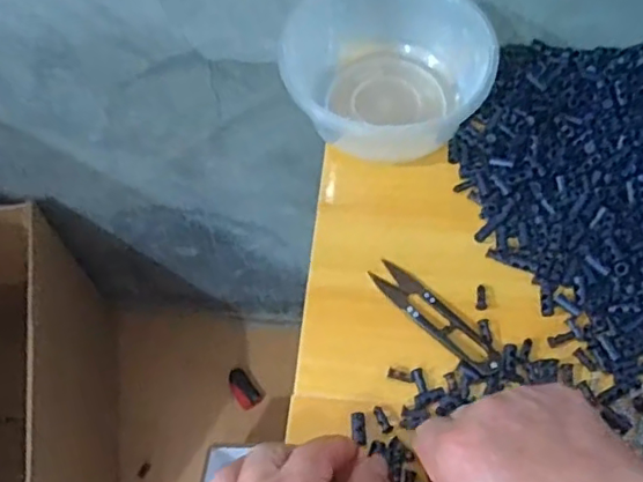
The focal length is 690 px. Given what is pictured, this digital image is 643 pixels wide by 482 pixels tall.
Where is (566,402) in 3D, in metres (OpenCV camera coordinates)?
(0.118, 0.078, 0.322)

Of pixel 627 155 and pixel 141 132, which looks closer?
pixel 627 155

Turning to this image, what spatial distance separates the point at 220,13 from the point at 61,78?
0.587 feet

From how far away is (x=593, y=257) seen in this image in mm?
434

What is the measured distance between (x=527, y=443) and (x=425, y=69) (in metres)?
0.31

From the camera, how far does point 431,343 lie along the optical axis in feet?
1.37

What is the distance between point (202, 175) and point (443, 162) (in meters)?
0.32

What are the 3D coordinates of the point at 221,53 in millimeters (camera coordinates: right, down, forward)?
(-82, -154, 597)

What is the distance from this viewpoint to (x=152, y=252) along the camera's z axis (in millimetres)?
874

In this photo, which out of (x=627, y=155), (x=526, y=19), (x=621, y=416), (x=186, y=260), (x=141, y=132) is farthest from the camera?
(x=186, y=260)

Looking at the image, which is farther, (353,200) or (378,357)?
(353,200)

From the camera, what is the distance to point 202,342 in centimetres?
97.3

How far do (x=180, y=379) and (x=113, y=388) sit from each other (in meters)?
0.09

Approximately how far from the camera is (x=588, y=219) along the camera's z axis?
0.45 metres

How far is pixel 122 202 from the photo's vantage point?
2.634ft

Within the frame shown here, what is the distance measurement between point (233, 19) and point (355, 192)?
183 mm

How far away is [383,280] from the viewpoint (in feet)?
1.46

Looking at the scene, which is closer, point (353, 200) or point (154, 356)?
point (353, 200)

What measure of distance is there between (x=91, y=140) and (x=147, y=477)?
0.43m

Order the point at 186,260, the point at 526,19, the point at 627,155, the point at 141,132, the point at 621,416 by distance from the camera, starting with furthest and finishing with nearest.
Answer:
the point at 186,260
the point at 141,132
the point at 526,19
the point at 627,155
the point at 621,416

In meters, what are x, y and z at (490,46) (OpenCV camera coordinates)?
(0.115, -0.130, 0.471)

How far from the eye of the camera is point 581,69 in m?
0.51

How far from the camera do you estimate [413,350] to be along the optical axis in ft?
1.37
